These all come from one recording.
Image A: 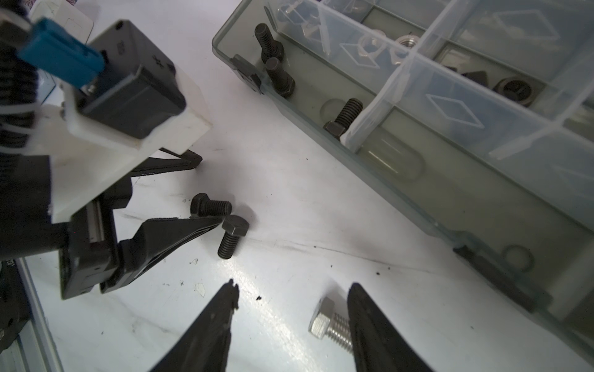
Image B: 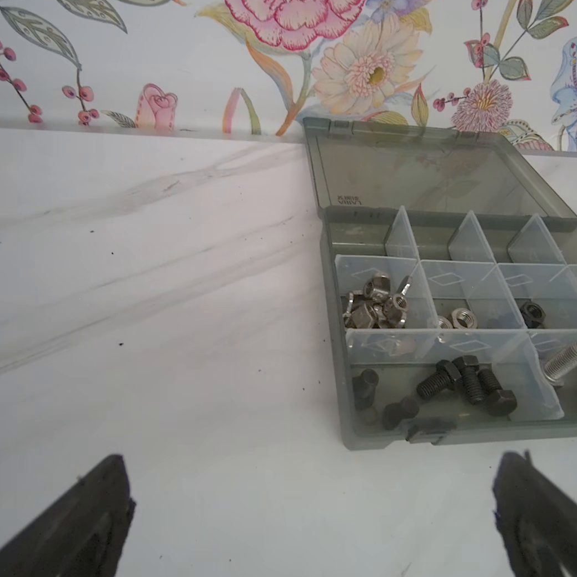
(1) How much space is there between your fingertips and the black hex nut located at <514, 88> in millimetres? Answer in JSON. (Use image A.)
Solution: {"estimate_mm": 191}
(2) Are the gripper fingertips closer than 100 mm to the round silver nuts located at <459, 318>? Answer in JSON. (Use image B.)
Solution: {"estimate": false}
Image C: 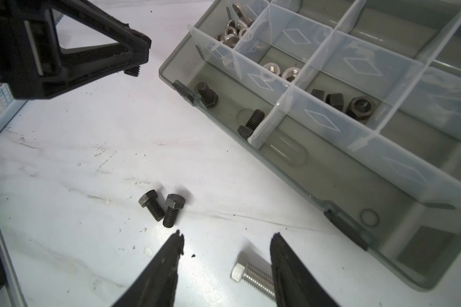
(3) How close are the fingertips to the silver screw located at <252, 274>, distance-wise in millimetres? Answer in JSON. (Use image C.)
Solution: {"estimate_mm": 96}
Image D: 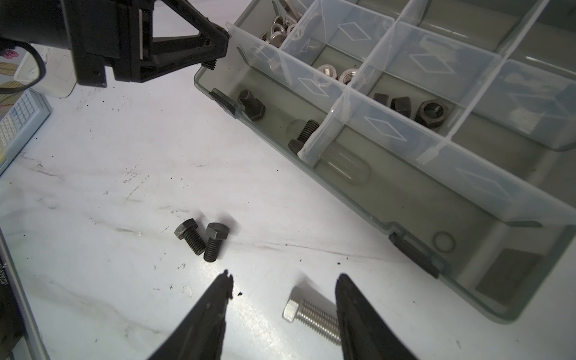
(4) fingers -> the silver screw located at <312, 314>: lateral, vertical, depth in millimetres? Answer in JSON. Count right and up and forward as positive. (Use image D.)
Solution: {"right_mm": 26, "up_mm": -81, "forward_mm": 33}
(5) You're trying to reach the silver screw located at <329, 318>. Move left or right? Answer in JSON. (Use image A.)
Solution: {"estimate": "right"}
